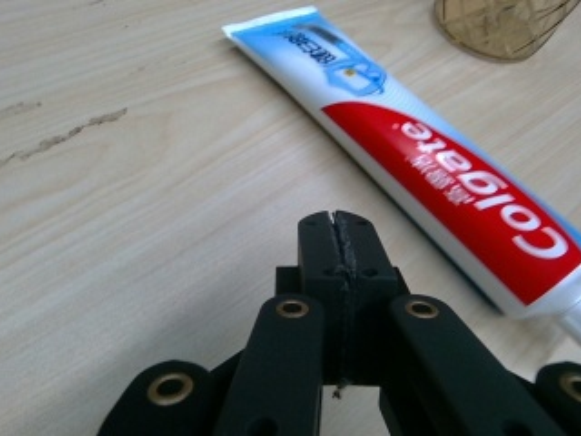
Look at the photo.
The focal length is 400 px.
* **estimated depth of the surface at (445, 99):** 21 cm
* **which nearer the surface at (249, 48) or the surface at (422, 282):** The surface at (422, 282)
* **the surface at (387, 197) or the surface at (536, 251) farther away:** The surface at (387, 197)
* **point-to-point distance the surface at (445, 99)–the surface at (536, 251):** 11 cm
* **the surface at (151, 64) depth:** 19 cm
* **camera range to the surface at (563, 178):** 19 cm
